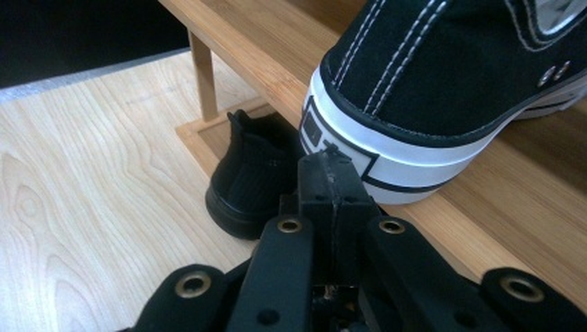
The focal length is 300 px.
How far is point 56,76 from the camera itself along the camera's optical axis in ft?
3.525

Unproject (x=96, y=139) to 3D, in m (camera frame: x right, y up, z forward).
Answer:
(-0.242, 0.033, 0.367)

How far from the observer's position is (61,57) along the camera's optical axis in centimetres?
103.6

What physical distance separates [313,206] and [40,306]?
0.961 ft

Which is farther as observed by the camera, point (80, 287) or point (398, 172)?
point (80, 287)

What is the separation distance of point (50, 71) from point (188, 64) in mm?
908

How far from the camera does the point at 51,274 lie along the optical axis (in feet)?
0.868

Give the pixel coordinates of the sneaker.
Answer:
(442, 76)

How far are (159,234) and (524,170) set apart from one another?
0.978ft

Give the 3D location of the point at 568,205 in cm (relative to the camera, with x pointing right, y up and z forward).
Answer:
(12.8, -1.8, 13.8)

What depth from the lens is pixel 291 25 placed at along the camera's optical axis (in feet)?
0.719

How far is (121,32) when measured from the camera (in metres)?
1.051

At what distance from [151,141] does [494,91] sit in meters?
0.365

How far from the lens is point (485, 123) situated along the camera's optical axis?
0.375ft

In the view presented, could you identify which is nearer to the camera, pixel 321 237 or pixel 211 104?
pixel 321 237

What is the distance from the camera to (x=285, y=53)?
0.190 meters

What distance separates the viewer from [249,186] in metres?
0.251

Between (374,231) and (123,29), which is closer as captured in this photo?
(374,231)
